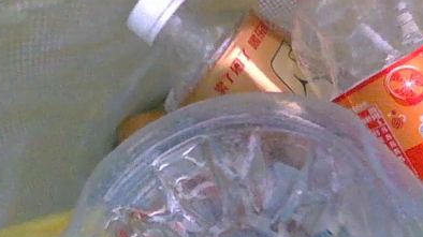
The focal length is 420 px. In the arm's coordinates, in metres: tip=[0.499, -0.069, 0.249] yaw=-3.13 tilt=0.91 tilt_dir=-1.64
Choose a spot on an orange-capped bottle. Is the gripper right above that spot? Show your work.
Orange-capped bottle: pixel (410, 87)
Where the gripper would land: (254, 229)
Error right in the image: about 0.059 m
Error up in the image: about 0.050 m
Image right, in the arm's axes = (cos(yaw), sin(yaw)) = (cos(-3.13), sin(-3.13)) = (-1.000, -0.012)
Image up, in the arm's axes = (-sin(yaw), cos(yaw)) = (0.012, -1.000)
Move = error right * image right + error up * image up = 0.059 * (-1.000, -0.012) + 0.050 * (0.012, -1.000) = (-0.058, -0.051) m
Target = tip + move = (0.499, -0.069) + (-0.058, -0.051) = (0.441, -0.120) m
Length of the move = sqrt((-0.058)^2 + (-0.051)^2) = 0.077 m
Lined up (within 0.02 m)? 0.077 >= 0.02, so no
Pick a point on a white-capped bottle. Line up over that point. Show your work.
White-capped bottle: pixel (213, 62)
Where the gripper would land: (254, 229)
Error right in the image: about -0.012 m
Error up in the image: about 0.076 m
Image right, in the arm's axes = (cos(yaw), sin(yaw)) = (cos(-3.13), sin(-3.13)) = (-1.000, -0.012)
Image up, in the arm's axes = (-sin(yaw), cos(yaw)) = (0.012, -1.000)
Move = error right * image right + error up * image up = -0.012 * (-1.000, -0.012) + 0.076 * (0.012, -1.000) = (0.013, -0.076) m
Target = tip + move = (0.499, -0.069) + (0.013, -0.076) = (0.512, -0.145) m
Length of the move = sqrt(0.013^2 + (-0.076)^2) = 0.077 m
Lined up to begin with (within 0.02 m)? 0.077 >= 0.02, so no
